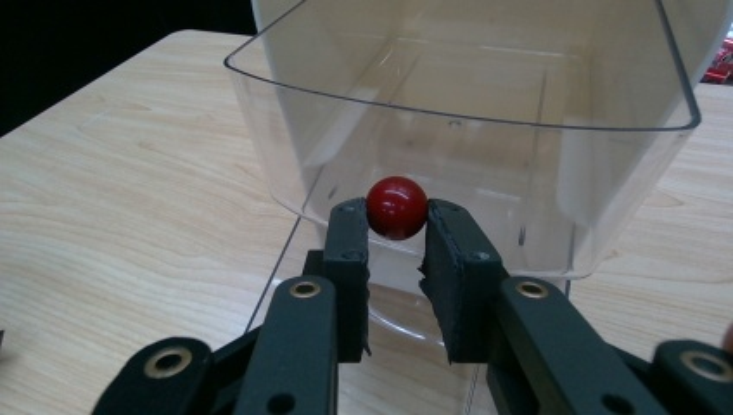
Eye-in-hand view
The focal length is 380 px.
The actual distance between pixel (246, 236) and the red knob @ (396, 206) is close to 203 mm.
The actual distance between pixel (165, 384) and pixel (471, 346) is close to 58 mm.
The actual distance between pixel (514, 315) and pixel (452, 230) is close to 26 mm.
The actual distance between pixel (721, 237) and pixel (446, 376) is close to 211 mm.
